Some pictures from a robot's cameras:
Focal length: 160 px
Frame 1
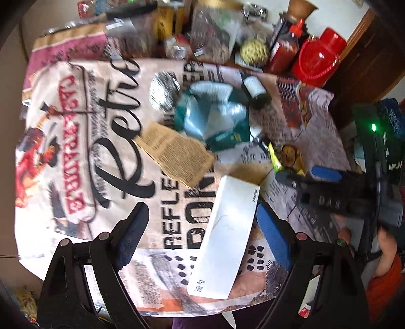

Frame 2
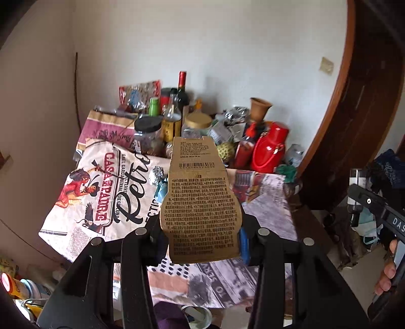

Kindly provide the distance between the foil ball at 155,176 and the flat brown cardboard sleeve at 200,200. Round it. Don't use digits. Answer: thirty-six centimetres
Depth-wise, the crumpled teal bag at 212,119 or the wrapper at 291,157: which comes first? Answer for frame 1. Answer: the crumpled teal bag
